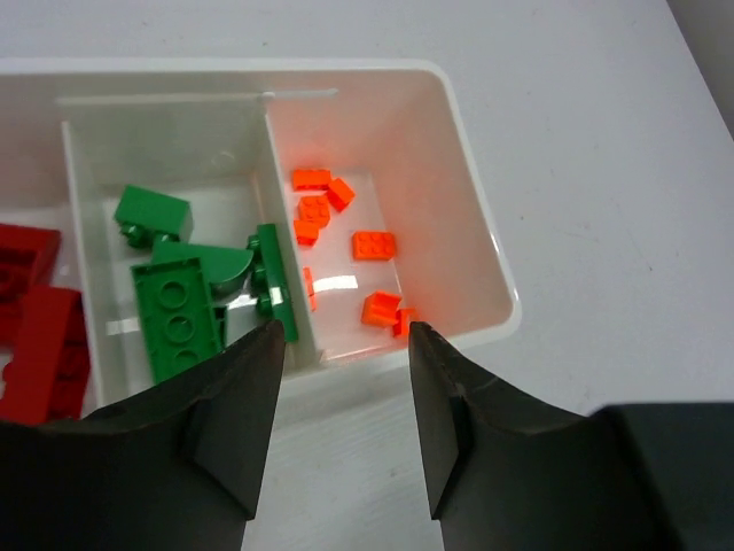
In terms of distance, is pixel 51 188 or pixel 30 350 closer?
pixel 30 350

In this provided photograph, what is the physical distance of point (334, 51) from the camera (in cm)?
32.2

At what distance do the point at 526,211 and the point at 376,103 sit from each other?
16.0 cm

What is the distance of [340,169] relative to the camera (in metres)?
0.29

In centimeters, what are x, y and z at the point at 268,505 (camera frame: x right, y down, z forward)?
(-5.3, 11.8, 23.6)

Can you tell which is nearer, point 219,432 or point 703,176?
point 219,432

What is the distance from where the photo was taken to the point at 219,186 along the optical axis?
26.5cm

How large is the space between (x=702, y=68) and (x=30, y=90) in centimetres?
58.0

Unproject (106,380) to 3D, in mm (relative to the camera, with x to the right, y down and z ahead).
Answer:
(-103, 39, 174)

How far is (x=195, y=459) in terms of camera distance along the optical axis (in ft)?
0.24

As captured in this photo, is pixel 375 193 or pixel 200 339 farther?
pixel 375 193

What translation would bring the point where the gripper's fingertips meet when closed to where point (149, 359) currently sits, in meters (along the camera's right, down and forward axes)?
(-0.092, 0.018, 0.048)

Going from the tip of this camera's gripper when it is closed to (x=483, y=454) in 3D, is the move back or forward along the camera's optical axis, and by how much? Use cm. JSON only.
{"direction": "back", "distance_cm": 8.6}

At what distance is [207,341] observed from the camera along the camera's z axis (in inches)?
8.21

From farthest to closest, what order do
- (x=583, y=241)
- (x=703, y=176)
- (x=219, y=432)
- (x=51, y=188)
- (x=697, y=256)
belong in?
(x=703, y=176), (x=697, y=256), (x=583, y=241), (x=51, y=188), (x=219, y=432)

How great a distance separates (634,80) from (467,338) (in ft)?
1.24

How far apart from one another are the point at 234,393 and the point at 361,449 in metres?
0.18

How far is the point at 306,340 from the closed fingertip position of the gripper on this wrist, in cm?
6.6

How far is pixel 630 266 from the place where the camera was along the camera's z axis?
0.36 metres

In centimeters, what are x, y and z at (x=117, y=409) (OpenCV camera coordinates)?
(-4.3, 2.2, 7.6)

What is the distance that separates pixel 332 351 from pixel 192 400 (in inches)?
7.21

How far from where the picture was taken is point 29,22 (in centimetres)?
26.1

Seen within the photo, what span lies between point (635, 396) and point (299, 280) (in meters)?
0.27

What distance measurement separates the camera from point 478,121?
1.140 ft

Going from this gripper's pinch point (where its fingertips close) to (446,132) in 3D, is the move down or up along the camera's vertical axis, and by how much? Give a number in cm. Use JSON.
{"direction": "up", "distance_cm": 9.1}

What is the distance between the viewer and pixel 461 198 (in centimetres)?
22.1

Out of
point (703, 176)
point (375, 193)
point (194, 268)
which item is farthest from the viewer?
point (703, 176)
